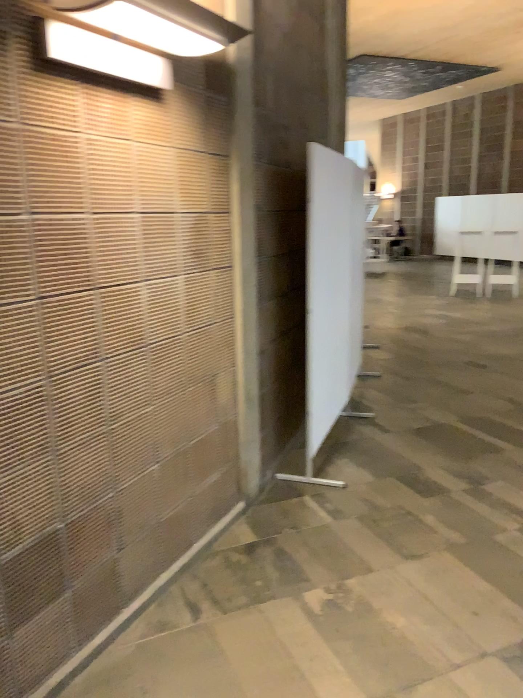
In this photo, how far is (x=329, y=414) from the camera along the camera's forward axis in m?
4.04

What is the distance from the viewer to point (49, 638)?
195cm

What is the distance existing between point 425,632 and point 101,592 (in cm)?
123

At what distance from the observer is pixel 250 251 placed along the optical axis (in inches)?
122

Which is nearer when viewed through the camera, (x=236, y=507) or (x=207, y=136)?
(x=207, y=136)

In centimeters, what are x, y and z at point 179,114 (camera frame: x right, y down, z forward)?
(-33, -94, 239)

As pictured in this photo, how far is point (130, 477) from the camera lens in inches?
90.0

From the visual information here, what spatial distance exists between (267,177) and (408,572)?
87.2 inches

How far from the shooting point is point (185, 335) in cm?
257

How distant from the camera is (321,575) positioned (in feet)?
8.39

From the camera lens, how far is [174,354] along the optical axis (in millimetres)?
2508

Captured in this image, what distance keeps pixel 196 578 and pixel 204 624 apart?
292 mm

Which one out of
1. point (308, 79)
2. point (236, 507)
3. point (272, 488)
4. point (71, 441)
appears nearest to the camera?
point (71, 441)

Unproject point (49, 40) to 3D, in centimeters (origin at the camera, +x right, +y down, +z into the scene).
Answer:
(-62, -89, 171)

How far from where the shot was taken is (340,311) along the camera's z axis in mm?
4035

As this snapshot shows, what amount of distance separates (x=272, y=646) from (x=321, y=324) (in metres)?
1.98

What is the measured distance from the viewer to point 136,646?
2154 millimetres

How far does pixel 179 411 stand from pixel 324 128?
2.95 m

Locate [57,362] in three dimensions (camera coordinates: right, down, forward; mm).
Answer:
(-664, 70, 1891)

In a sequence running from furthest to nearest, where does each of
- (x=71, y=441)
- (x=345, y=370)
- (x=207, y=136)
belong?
(x=345, y=370) > (x=207, y=136) > (x=71, y=441)

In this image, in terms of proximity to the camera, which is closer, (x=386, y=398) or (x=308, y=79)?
(x=308, y=79)

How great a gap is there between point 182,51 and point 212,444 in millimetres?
1751

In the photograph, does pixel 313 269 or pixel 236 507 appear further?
pixel 313 269
